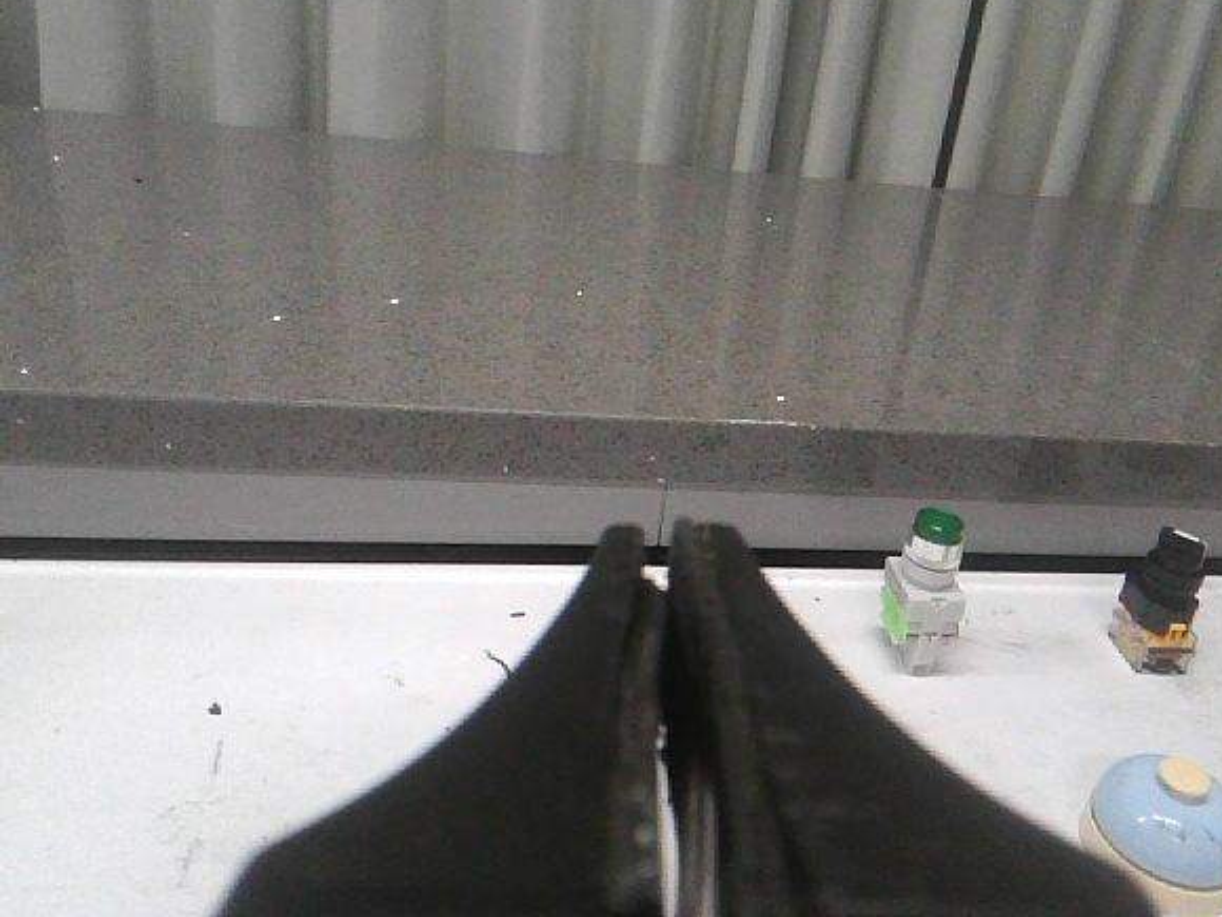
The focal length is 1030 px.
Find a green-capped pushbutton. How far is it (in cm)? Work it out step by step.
Location: (938, 525)
Endpoints: (914, 520), (963, 532)
Span in pixels = sqrt((963 - 914)^2 + (532 - 520)^2) = 50 px
True span: about 2.4 cm
Distance from the camera = focal length * true span / span in pixels = 1030 * 2.4 / 50 = 49.4 cm
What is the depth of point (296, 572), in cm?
55.2
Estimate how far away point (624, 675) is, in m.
0.09
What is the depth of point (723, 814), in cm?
7.9
